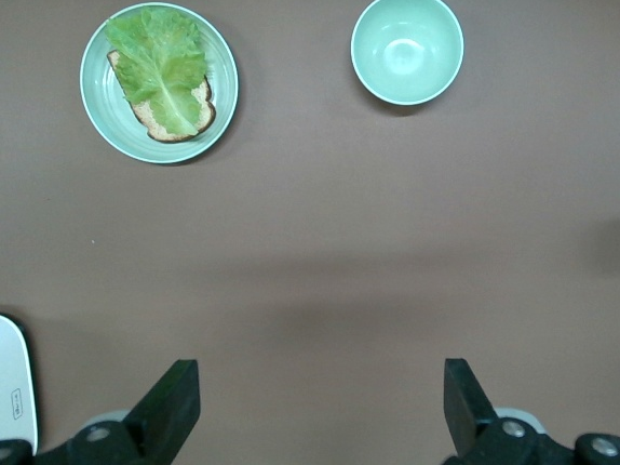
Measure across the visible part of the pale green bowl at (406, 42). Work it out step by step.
Actual span ≈ 13.4 cm
Opposite edges: (351, 47), (462, 47)
Span in pixels = 462 − 351 = 111 px
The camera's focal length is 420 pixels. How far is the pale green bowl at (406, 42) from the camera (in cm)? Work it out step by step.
Depth = focal length × actual span / span in pixels = 420 × 13.4 / 111 = 50.7 cm
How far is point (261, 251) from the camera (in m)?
0.574
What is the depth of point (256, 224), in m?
0.570
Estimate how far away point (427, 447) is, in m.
0.601
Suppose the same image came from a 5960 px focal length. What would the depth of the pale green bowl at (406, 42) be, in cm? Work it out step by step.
Depth = focal length × actual span / span in pixels = 5960 × 13.4 / 111 = 719.5 cm
